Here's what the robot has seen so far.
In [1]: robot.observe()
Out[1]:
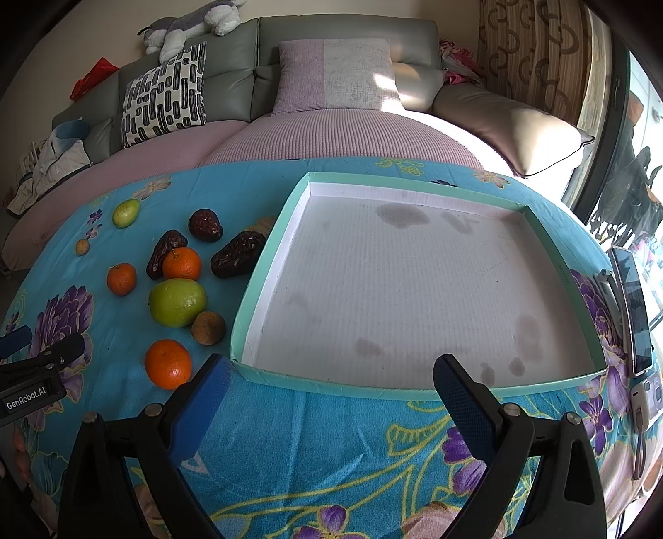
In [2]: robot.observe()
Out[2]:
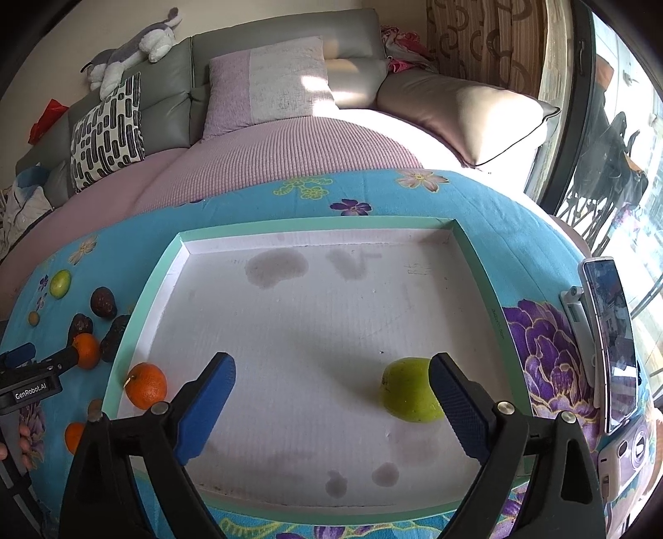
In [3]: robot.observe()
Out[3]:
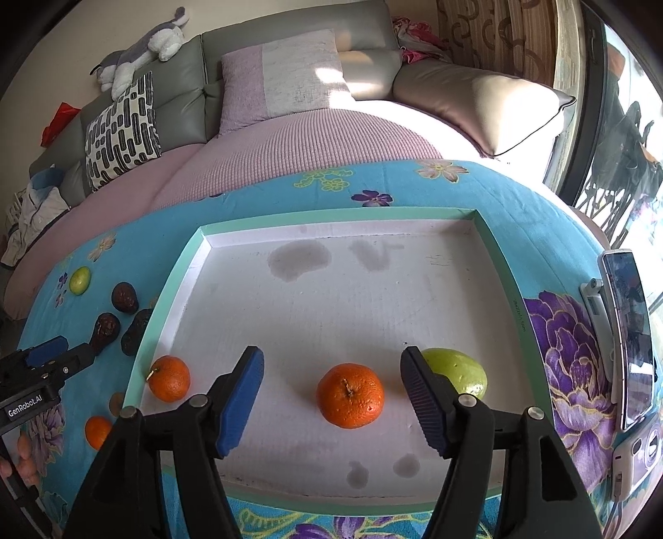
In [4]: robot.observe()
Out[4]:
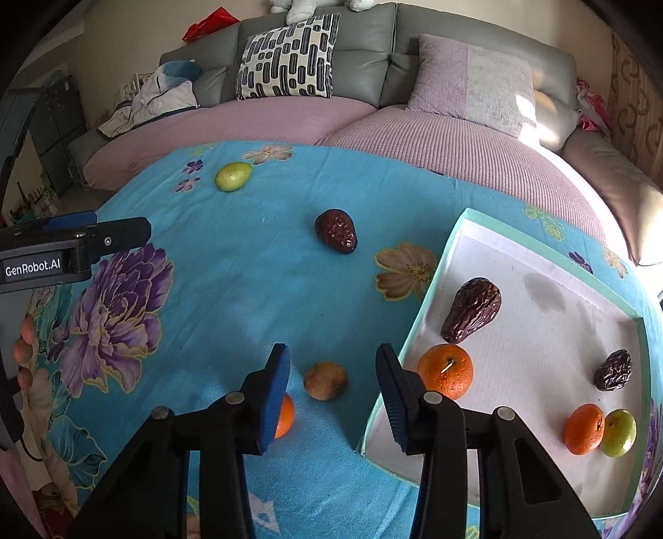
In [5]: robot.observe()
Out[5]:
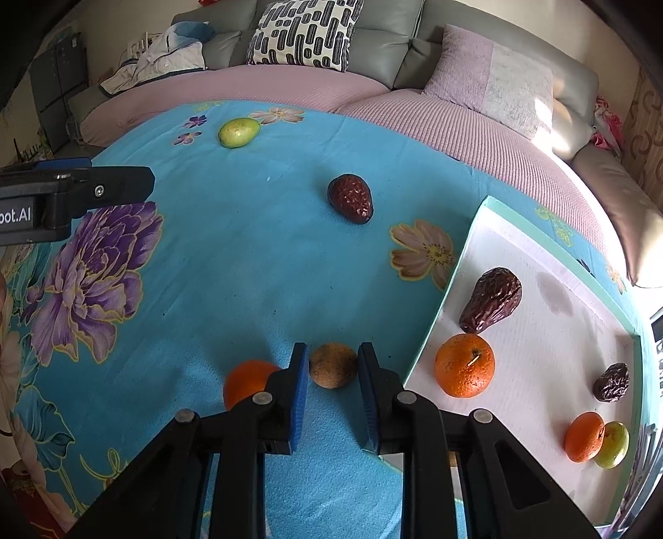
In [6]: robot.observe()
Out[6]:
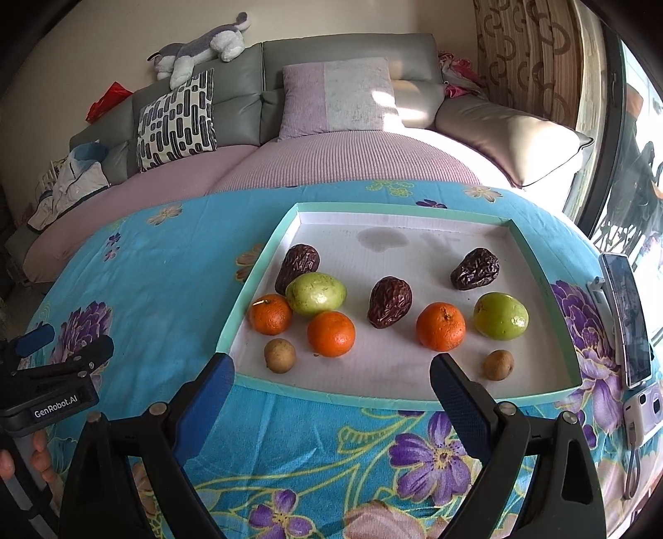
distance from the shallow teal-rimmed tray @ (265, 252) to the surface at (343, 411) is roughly 6.7 inches
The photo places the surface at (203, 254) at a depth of 12.4 inches.
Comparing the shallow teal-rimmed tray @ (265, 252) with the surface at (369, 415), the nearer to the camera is the surface at (369, 415).
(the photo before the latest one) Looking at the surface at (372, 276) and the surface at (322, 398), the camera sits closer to the surface at (322, 398).
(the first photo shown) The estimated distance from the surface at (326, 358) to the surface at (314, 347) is 0.5 inches.
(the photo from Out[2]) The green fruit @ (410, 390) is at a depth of 4.8 inches.
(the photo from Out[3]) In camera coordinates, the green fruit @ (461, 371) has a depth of 4.6 inches.
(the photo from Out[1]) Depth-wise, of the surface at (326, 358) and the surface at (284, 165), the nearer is the surface at (326, 358).
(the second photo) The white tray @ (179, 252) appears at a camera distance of 9.3 inches.
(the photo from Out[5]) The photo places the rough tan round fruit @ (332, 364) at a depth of 4.8 inches.
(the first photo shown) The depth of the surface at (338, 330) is 7.0 inches.
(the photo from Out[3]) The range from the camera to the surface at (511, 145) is 13.5 inches.
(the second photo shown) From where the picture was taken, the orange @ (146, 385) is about 5.3 inches away.
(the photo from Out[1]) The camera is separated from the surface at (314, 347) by 6.6 inches.
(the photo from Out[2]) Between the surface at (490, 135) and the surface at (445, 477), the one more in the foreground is the surface at (445, 477).
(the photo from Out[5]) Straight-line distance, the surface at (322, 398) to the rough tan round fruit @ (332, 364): 0.8 inches.
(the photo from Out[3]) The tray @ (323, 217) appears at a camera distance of 9.3 inches.
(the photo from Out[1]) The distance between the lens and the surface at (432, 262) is 8.6 inches.
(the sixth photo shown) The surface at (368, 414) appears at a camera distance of 6.3 inches.
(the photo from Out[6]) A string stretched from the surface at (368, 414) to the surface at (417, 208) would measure 9.4 inches.
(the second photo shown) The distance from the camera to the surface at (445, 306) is 7.6 inches.
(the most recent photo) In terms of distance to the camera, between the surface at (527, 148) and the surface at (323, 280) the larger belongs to the surface at (527, 148).
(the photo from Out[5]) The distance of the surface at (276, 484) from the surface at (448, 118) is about 22.8 inches.
